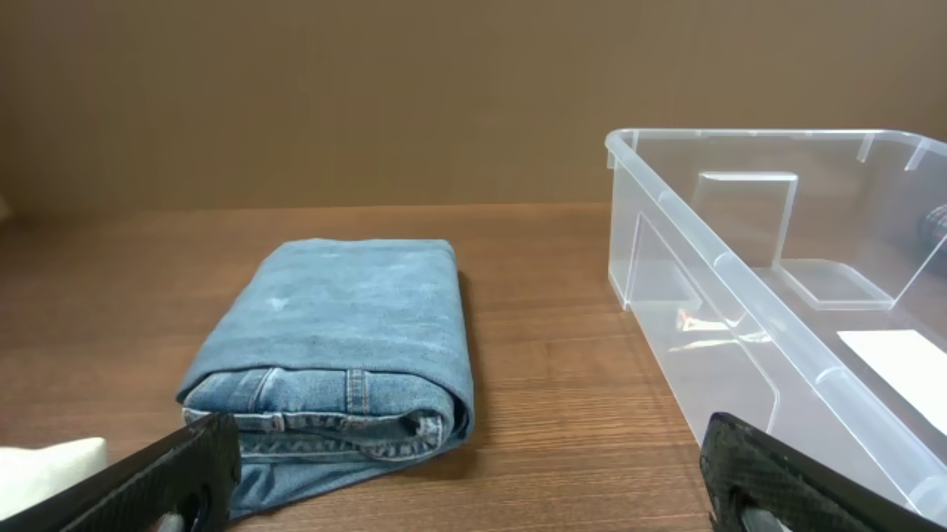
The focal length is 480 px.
Input: side-to-side offset of the cream garment near (43, 472) from fingertips
In cm, please. Answer in JSON. Count left as positive.
Output: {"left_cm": 20}
Input: Say whether I should move up or down, in my camera's view, to point at the cream garment near (43, 472). Answer in JSON.
Output: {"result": "down"}
Input: Along the approach vector, what's the offset from the TCP to the jeans near (348, 333), in cm? Answer in JSON.
Output: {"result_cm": 19}
Input: Align with the jeans near (348, 333): left or right? Answer in JSON.
Output: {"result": "left"}
Input: if the hand moves 19 cm straight ahead, does it still fall short of the cream garment near (43, 472)
Answer in JSON.
Output: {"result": false}
